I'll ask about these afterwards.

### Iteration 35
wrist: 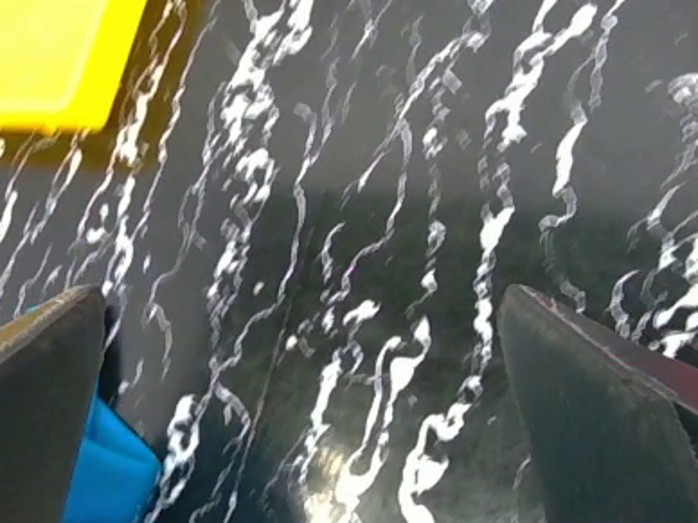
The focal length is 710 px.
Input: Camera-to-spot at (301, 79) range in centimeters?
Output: around 54.8 centimeters
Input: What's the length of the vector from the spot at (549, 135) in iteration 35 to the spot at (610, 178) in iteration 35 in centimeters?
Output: around 4.9 centimeters

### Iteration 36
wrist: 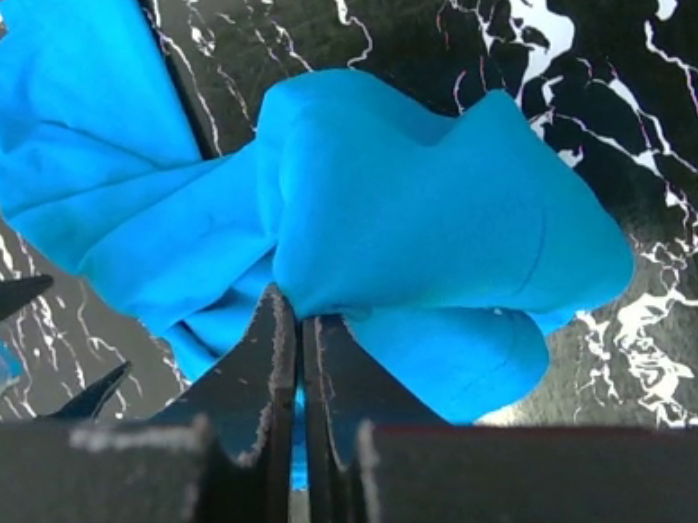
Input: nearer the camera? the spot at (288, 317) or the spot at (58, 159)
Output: the spot at (288, 317)

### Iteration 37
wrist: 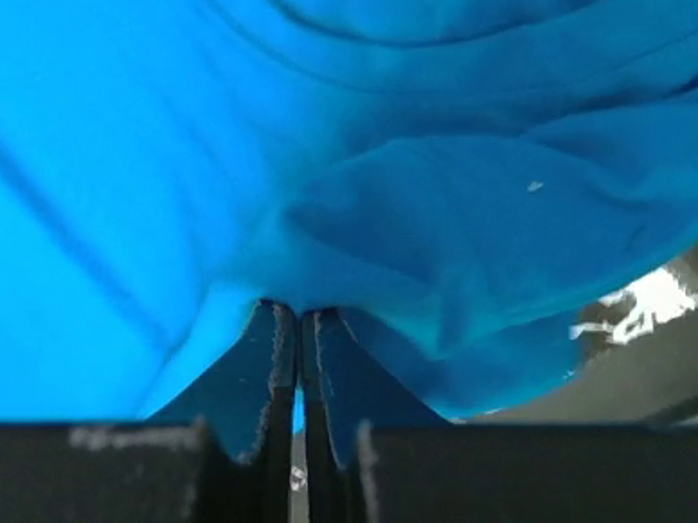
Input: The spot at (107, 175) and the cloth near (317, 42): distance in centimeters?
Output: around 11.4 centimeters
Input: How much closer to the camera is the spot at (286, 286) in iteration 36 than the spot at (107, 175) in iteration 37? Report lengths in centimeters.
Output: 12.5 centimeters
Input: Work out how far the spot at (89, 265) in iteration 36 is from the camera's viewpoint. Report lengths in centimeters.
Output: around 45.1 centimeters

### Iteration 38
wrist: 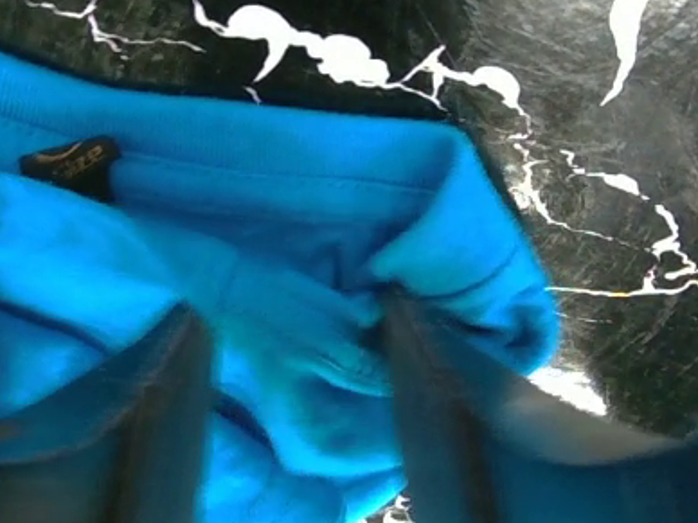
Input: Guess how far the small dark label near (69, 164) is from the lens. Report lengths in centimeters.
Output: around 12.5 centimeters

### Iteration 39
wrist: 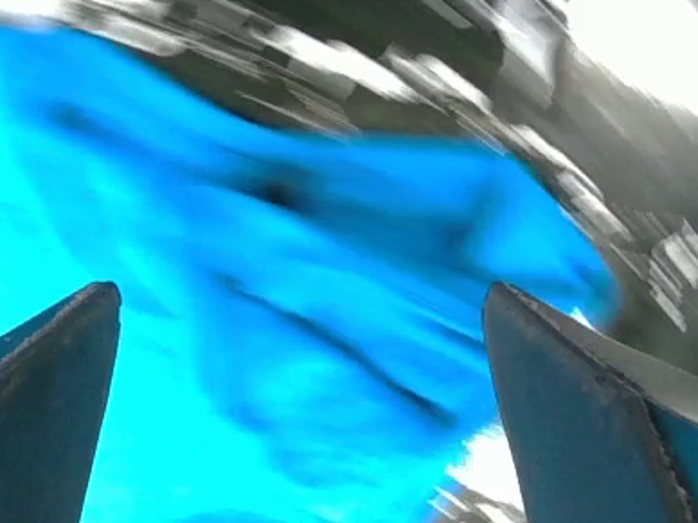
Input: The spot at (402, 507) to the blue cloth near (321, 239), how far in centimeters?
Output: around 12.2 centimeters
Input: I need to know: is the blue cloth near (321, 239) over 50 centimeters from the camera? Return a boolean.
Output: false
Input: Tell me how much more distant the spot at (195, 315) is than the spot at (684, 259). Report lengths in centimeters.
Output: around 4.3 centimeters
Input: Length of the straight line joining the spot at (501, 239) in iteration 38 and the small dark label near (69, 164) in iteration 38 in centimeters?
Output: around 8.1 centimeters
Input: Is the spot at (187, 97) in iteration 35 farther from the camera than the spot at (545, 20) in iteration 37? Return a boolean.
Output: true

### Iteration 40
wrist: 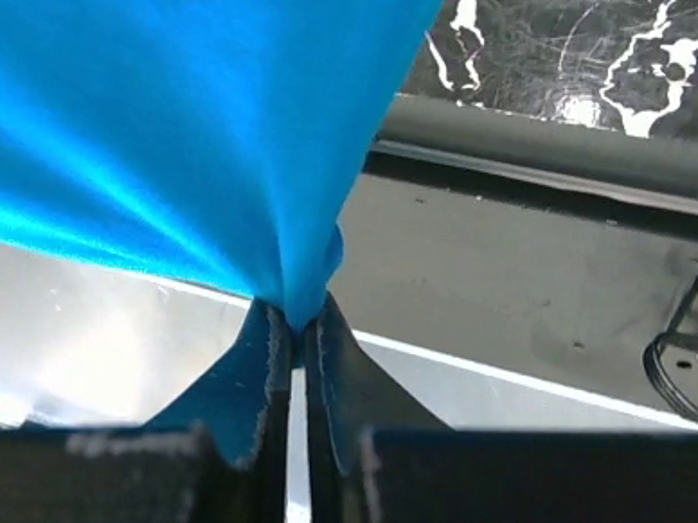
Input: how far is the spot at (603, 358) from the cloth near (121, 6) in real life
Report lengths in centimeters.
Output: around 26.7 centimeters
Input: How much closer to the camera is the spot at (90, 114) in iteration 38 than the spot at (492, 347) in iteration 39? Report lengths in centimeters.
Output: 2.7 centimeters
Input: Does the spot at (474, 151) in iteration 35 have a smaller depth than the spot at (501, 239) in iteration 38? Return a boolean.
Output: false
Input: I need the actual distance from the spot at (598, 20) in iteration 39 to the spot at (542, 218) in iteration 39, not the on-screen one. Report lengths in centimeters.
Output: around 6.3 centimeters
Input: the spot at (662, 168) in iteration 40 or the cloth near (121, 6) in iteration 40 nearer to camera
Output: the cloth near (121, 6) in iteration 40
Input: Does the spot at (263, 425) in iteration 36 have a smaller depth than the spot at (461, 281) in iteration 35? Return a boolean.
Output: true
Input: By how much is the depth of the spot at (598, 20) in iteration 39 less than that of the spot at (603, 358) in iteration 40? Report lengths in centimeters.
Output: 13.6 centimeters
